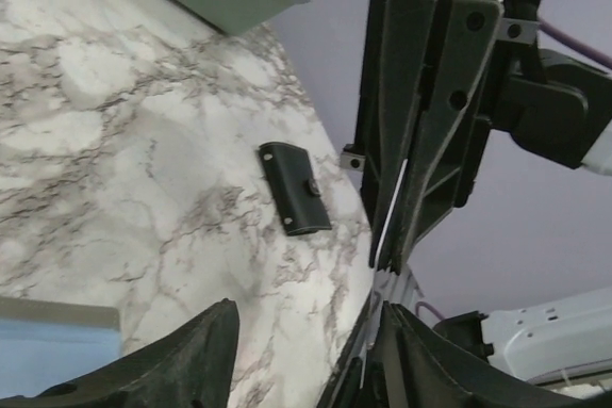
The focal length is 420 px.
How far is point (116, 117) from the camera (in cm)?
30.4
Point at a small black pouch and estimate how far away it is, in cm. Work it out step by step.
Pixel: (295, 189)
Edge pixels: (279, 142), (308, 233)
Apparent size = sqrt((308 - 279)**2 + (233 - 142)**2) = 96 px
True size ~ 10.7 cm
Distance from the camera = focal length * true size / apparent size = 420 * 10.7 / 96 = 46.8 cm
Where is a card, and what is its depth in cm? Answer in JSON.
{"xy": [390, 211], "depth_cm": 17.9}
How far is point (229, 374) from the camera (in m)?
0.135
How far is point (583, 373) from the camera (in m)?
0.695
